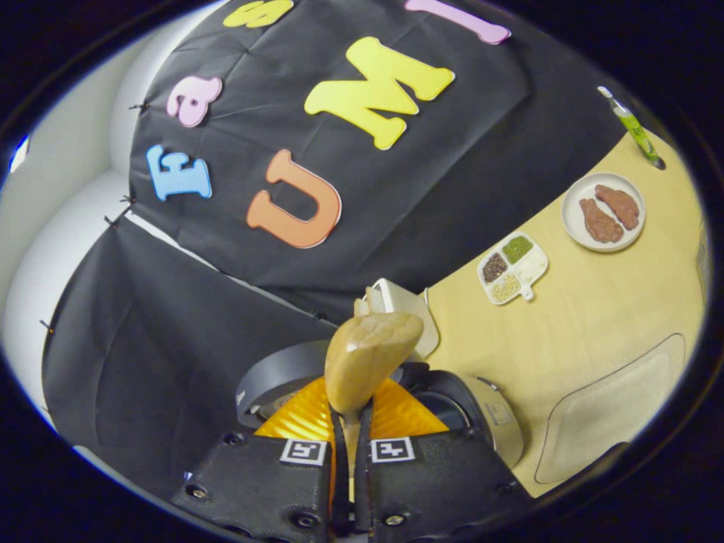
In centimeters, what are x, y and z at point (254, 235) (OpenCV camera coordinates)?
(-37.9, -14.6, 79.1)

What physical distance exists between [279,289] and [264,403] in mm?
763

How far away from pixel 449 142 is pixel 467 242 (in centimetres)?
34.5

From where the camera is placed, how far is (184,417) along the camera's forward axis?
0.644 m

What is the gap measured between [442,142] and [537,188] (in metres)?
0.322

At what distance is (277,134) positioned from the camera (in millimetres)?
553

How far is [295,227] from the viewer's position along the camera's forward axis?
0.753 metres

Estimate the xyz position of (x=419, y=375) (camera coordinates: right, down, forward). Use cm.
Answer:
(8.2, 16.3, 30.0)

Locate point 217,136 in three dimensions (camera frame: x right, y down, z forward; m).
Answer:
(-0.450, -0.495, 0.553)

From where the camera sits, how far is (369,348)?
0.083m

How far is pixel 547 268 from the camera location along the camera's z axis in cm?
39.4

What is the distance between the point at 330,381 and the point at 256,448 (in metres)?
0.047

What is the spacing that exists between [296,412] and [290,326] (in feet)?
2.698

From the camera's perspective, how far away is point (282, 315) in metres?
0.834

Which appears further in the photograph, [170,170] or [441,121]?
[170,170]

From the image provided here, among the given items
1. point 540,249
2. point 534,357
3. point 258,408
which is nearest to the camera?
point 258,408

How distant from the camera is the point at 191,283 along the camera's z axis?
756 mm

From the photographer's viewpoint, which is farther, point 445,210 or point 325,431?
point 445,210

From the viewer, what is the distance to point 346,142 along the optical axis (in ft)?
1.839

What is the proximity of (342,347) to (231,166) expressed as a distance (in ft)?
2.613

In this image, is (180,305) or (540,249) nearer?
(540,249)

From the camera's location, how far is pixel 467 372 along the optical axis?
0.443m

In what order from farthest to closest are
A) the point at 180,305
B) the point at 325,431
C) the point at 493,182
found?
1. the point at 180,305
2. the point at 493,182
3. the point at 325,431
